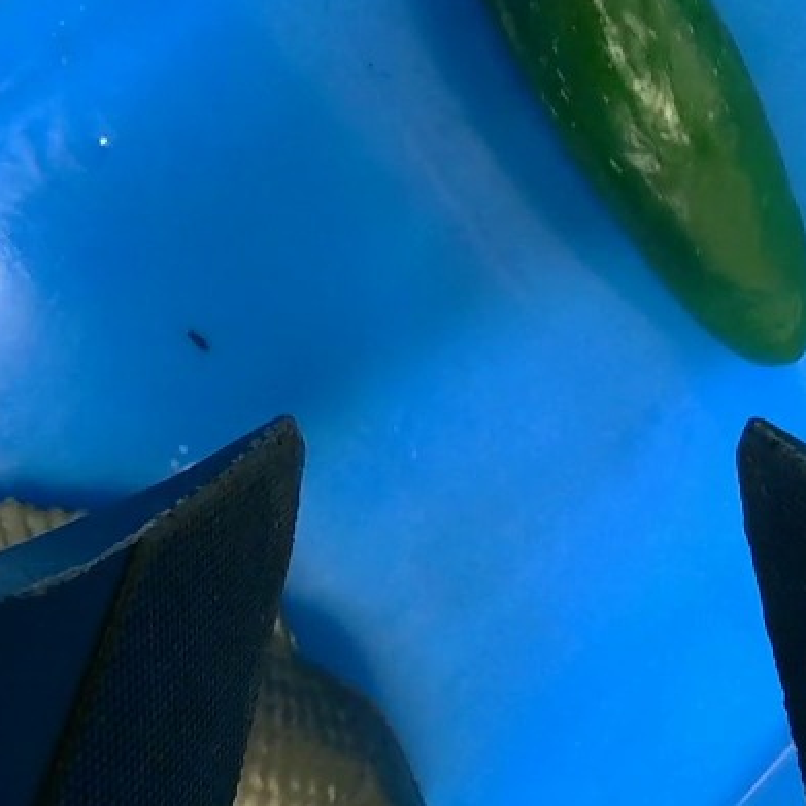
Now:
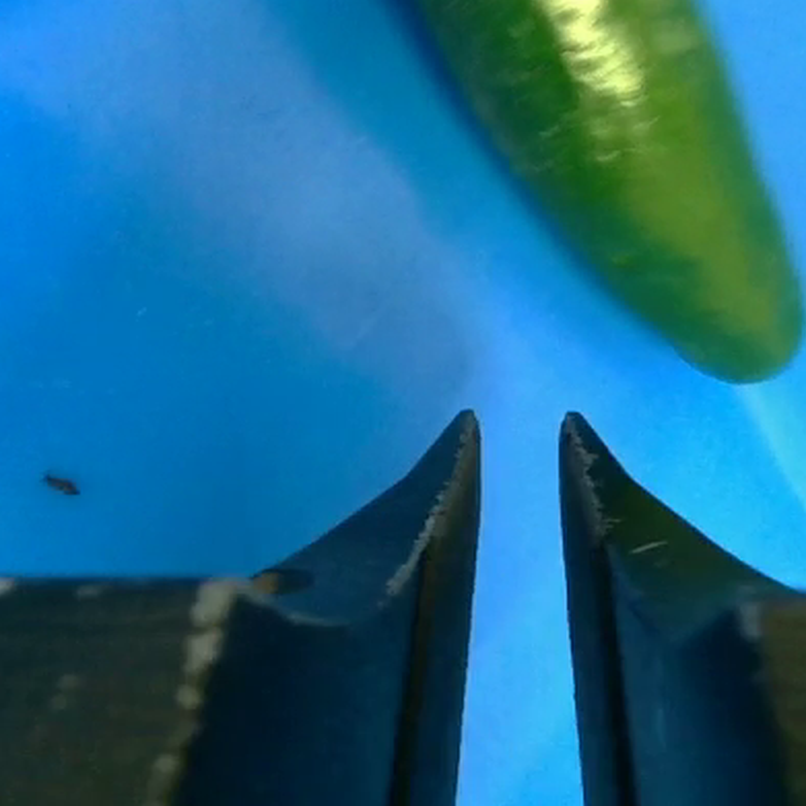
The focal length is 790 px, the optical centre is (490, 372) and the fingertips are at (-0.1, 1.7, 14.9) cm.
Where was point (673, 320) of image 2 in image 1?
[706, 309]
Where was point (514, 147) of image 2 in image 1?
[582, 154]
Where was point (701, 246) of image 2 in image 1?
[737, 257]
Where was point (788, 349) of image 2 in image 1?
[803, 339]
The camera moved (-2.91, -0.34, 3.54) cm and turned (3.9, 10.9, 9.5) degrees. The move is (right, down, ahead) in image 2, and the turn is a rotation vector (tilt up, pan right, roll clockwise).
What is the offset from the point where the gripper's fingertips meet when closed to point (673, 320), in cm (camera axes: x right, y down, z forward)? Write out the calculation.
In image 1: (706, 309)
Lens distortion: small
Without the rotation = (706, 309) rotated by (-3.9, -10.9, -9.5) degrees = (542, 343)
Parallax in x = 542 - 673 = -131 px
Pixels from centre = 542 - 490 = 52 px
Depth = (focal length · move right - pixels from centre · move ahead) / parallax = (790 · (-2.91) - 52 · 3.54) / (-131) = (-2298.9 - 184.08) / (-131) = -2482.98 / (-131) = 19.0 cm
Right of the camera = (x - centre x) · depth / focal length = (673 - 490) · 19.0 / 790 = 4.4 cm
Down from the camera = (y - centre y) · depth / focal length = (320 - 372) · 19.0 / 790 = -1.3 cm
Offset = (right, down, depth) - fingertips = (4.4, -1.3, 19.0) - (-0.1, 1.7, 14.9) = (4.5, -3.0, 4.1) cm
Between the fingers? no
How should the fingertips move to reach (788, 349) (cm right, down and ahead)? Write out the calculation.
In image 1: (803, 339)
Lens distortion: small
Without the rotation = (803, 339) rotated by (-3.9, -10.9, -9.5) degrees = (635, 357)
Parallax in x = 635 - 788 = -153 px
Pixels from centre = 635 - 490 = 145 px
Depth = (focal length · move right - pixels from centre · move ahead) / parallax = (790 · (-2.91) - 145 · 3.54) / (-153) = (-2298.9 - 513.3) / (-153) = -2812.2 / (-153) = 18.4 cm
Right of the camera ≈ 7.1 cm
Down from the camera ≈ -0.5 cm
Offset = (right, down, depth) - fingertips = (7.1, -0.5, 18.4) - (-0.1, 1.7, 14.9) = (7.2, -2.2, 3.5) cm
Between the fingers? no
